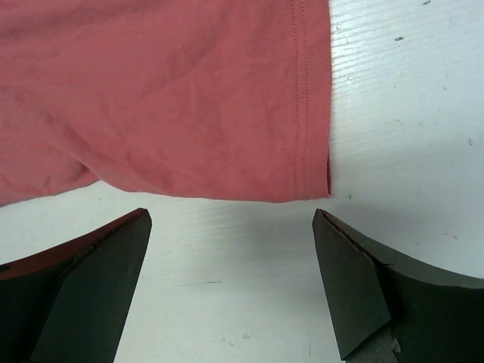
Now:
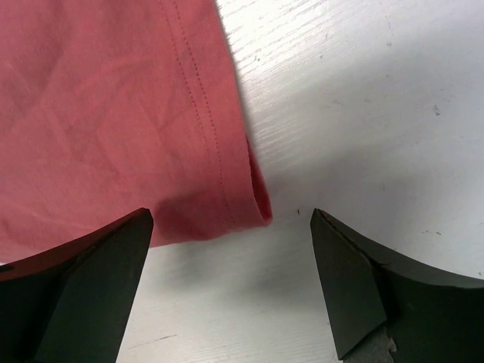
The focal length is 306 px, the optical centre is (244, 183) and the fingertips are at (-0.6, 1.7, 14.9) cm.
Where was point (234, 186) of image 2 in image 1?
[308, 165]
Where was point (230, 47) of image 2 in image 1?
[332, 67]
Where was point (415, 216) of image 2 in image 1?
[439, 219]
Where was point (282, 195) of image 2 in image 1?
[342, 180]
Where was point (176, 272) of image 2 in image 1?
[240, 227]
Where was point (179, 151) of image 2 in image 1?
[275, 131]
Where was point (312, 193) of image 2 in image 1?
[365, 184]
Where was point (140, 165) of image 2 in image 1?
[243, 135]
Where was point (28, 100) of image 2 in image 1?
[180, 71]
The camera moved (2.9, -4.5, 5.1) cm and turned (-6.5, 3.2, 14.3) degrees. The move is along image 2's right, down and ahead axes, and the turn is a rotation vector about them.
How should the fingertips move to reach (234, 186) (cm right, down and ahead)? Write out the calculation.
Same point in image 1: (308, 165)
Lens distortion: small
With the camera's turn undone = (308, 165) rotated by (6.5, -3.2, -14.3) degrees = (281, 117)
Disparity in y = 117 − 186 = -69 px
Pixels from centre = 117 − 183 = -66 px
Depth = (focal length × move down − pixels from centre × move ahead) ÷ disparity = (306 × (-4.5) − (-66) × 5.1) ÷ (-69) = (-1377 − (-336.6)) ÷ (-69) = -1040.4 ÷ (-69) = 15.1 cm
Right of the camera = (x − centre x) × depth ÷ focal length = (234 − 244) × 15.1 ÷ 306 = -0.5 cm
Down from the camera = (y − centre y) × depth ÷ focal length = (186 − 183) × 15.1 ÷ 306 = 0.1 cm
Offset = (right, down, depth) − fingertips = (-0.5, 0.1, 15.1) − (-0.6, 1.7, 14.9) = (0.1, -1.6, 0.2) cm
Between the fingers? maybe
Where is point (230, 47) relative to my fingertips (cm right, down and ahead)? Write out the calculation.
Same point in image 1: (332, 67)
Lens distortion: small
With the camera's turn undone = (332, 67) rotated by (6.5, -3.2, -14.3) degrees = (281, 10)
Disparity in x = 281 − 230 = 51 px
Pixels from centre = 281 − 244 = 37 px
Depth = (focal length × move right − pixels from centre × move ahead) ÷ disparity = (306 × 2.9 − 37 × 5.1) ÷ 51 = (887.4 − 188.7) ÷ 51 = 698.7 ÷ 51 = 13.7 cm
Right of the camera = (x − centre x) × depth ÷ focal length = (230 − 244) × 13.7 ÷ 306 = -0.6 cm
Down from the camera = (y − centre y) × depth ÷ focal length = (47 − 183) × 13.7 ÷ 306 = -6.1 cm
Offset = (right, down, depth) − fingertips = (-0.6, -6.1, 13.7) − (-0.6, 1.7, 14.9) = (0.0, -7.8, -1.2) cm
Between the fingers? no
